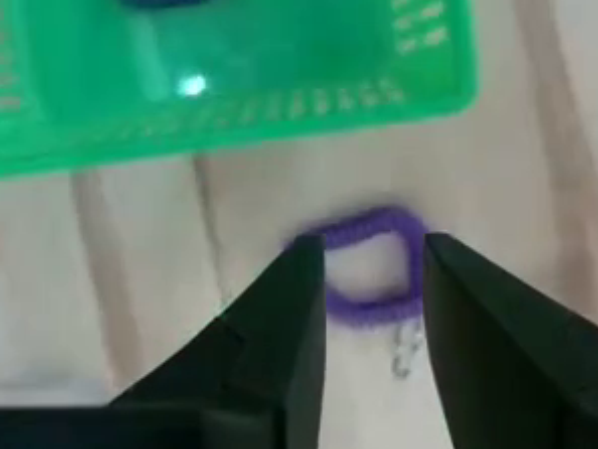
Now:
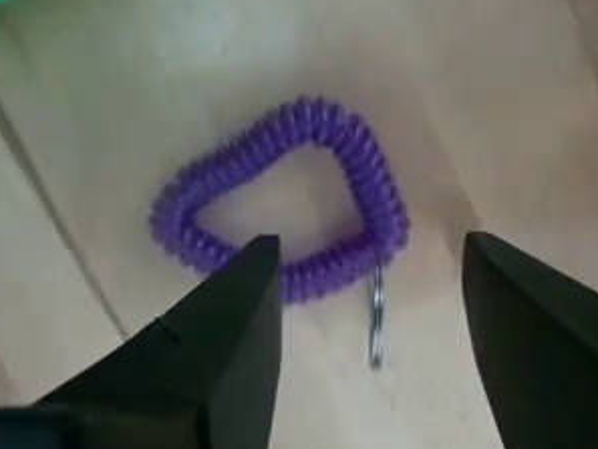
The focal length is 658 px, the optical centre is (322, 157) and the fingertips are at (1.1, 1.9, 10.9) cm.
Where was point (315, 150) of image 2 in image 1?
[391, 238]
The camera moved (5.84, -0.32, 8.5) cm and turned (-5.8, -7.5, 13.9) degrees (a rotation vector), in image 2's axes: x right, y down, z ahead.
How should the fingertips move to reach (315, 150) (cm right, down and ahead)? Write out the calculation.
Same point in image 1: (391, 238)
Lens distortion: small
Without the rotation = (391, 238) rotated by (5.8, 7.5, -13.9) degrees = (488, 143)
Parallax in x = 488 - 315 = 173 px
Pixels from centre = 488 - 322 = 166 px
Depth = (focal length * move right - pixels from centre * move ahead) / parallax = (658 * 5.84 - 166 * 8.5) / 173 = (3842.72 - 1411) / 173 = 2431.72 / 173 = 14.1 cm
Right of the camera = (x - centre x) * depth / focal length = (315 - 322) * 14.1 / 658 = -0.1 cm
Down from the camera = (y - centre y) * depth / focal length = (150 - 157) * 14.1 / 658 = -0.1 cm
From the fingertips = (right, down, depth) - fingertips = (-0.1, -0.1, 14.1) - (1.1, 1.9, 10.9) = (-1.2, -2.0, 3.2) cm
Would closing now pinch that exact spot? no
